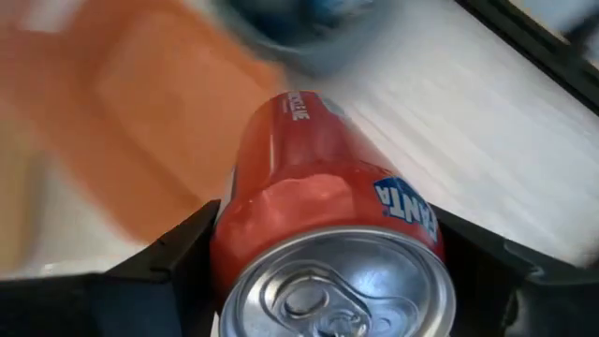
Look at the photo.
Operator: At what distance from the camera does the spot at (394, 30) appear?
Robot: around 32.2 cm
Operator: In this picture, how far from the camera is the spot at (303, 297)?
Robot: around 7.3 cm
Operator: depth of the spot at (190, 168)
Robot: around 35.9 cm
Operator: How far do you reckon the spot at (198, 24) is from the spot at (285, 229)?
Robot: around 36.1 cm
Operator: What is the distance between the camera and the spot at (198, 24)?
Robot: around 35.8 cm
